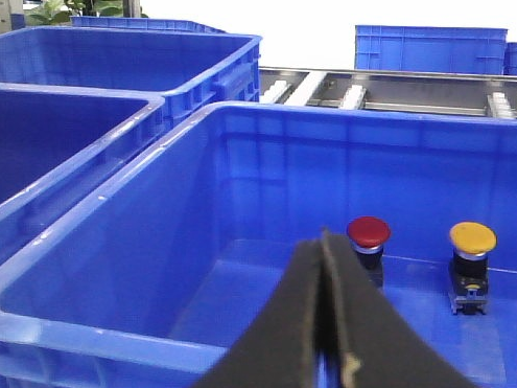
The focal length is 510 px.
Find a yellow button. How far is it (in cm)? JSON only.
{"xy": [474, 238], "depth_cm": 44.4}
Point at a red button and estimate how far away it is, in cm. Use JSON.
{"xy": [370, 231], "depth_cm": 45.7}
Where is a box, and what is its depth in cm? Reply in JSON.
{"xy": [135, 291], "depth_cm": 38.8}
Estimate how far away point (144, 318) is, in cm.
40.5
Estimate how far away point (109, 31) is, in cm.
88.4
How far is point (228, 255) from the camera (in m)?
0.55
